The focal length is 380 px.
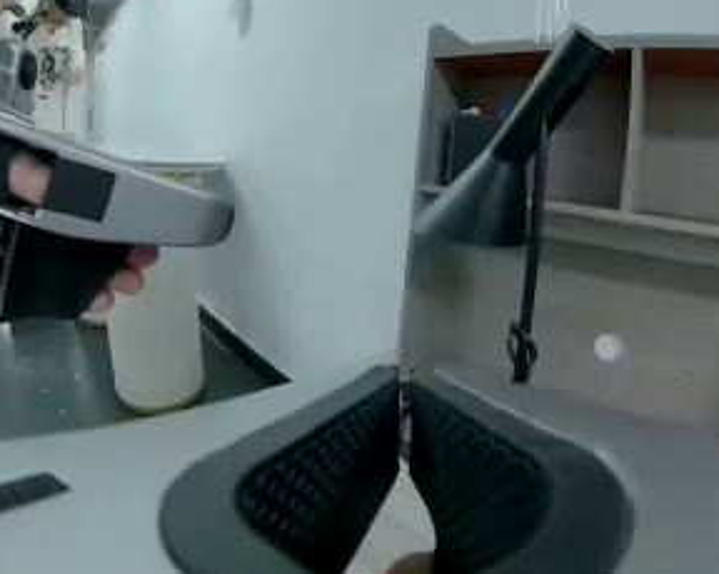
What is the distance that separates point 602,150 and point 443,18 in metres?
0.431

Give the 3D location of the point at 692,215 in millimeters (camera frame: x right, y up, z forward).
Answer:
(470, 75, 414)

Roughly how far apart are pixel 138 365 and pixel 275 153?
753mm

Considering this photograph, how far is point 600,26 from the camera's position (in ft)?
1.423

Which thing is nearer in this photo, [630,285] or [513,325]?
[513,325]

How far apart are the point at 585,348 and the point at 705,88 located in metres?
0.446

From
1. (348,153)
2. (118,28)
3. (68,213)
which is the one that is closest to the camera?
(68,213)

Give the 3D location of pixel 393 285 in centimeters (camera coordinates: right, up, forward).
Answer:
(7.6, 0.1, 86.6)

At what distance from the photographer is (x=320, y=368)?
3.692 feet

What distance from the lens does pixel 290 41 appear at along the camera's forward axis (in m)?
0.987

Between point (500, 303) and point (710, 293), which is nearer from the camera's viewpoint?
point (710, 293)

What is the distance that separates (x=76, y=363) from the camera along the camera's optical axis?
1.276 metres

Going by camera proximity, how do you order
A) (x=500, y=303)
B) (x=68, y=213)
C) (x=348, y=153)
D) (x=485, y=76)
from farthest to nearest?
(x=348, y=153)
(x=500, y=303)
(x=485, y=76)
(x=68, y=213)

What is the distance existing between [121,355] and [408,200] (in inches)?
37.26

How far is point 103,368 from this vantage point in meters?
1.286

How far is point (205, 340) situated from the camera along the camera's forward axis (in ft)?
5.202

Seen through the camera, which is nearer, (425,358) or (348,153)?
(425,358)

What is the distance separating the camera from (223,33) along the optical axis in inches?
50.88

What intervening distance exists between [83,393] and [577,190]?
1.469 metres

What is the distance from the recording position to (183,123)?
1639 mm

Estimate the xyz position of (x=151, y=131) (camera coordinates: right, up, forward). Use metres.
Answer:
(-1.282, 0.868, 2.022)

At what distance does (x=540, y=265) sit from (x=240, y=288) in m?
1.096

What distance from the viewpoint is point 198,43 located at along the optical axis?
1471mm
